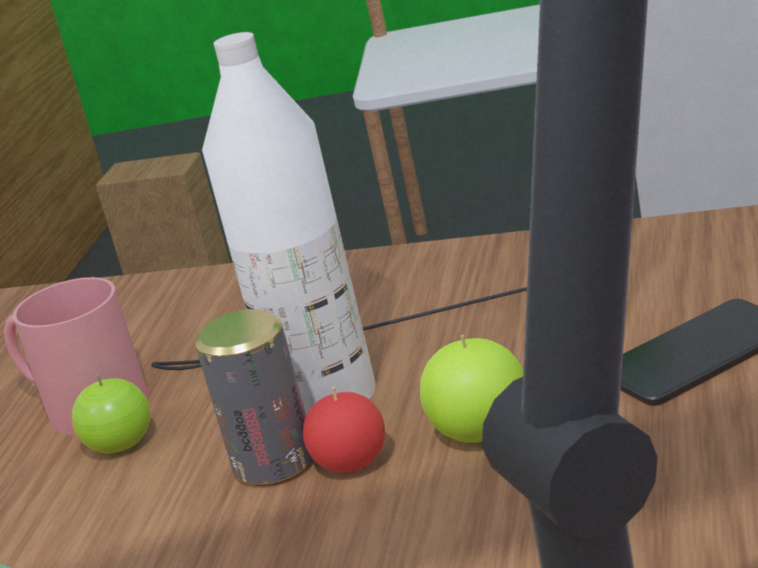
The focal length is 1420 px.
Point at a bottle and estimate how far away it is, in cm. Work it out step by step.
Pixel: (283, 223)
Edge pixels: (226, 235), (333, 208)
Apparent span = sqrt((333 - 226)^2 + (235 - 208)^2) = 110 px
Real span ≈ 8.5 cm
Distance = focal length * real span / apparent span = 1420 * 8.5 / 110 = 109.7 cm
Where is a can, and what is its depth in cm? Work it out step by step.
Pixel: (254, 396)
Edge pixels: (232, 313), (281, 482)
Apparent span = sqrt((281 - 232)^2 + (482 - 313)^2) = 176 px
Real span ≈ 13.3 cm
Distance = focal length * real span / apparent span = 1420 * 13.3 / 176 = 107.3 cm
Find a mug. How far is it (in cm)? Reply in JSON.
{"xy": [72, 344], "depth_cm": 117.5}
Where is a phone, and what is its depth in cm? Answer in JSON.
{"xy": [691, 353], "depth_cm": 111.4}
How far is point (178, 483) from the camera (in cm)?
111.0
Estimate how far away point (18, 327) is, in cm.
118.7
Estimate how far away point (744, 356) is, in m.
1.101
